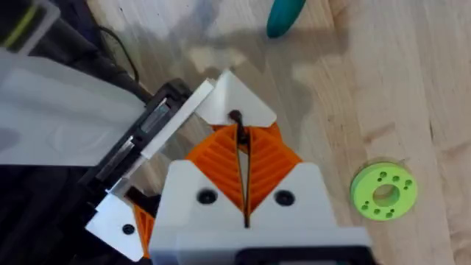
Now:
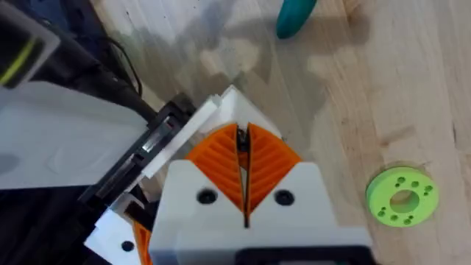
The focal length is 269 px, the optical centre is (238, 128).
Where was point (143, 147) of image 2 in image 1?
[142, 128]
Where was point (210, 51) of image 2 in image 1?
[202, 47]
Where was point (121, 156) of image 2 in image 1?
[120, 137]
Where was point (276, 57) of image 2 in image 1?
[266, 56]
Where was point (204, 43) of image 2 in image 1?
[196, 40]
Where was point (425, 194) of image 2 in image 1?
[405, 188]
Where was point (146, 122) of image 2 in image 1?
[144, 104]
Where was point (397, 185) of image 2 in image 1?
[379, 180]
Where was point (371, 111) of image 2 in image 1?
[355, 109]
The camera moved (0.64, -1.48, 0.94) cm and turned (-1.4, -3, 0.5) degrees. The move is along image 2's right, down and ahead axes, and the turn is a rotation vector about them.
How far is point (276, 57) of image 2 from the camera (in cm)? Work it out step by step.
In image 1: (266, 56)
Lens distortion: small
Corrected for the turn = (266, 56) rotated by (1.4, 3, -0.5) degrees = (280, 48)
Parallax in y = 48 - 57 = -9 px, too small to triangulate
Estimated depth: about 34.0 cm
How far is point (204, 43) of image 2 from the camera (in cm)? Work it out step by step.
In image 1: (196, 40)
Lens distortion: small
Corrected for the turn = (196, 40) rotated by (1.4, 3, -0.5) degrees = (209, 34)
Parallax in y = 34 - 43 = -9 px, too small to triangulate
Estimated depth: about 34.3 cm
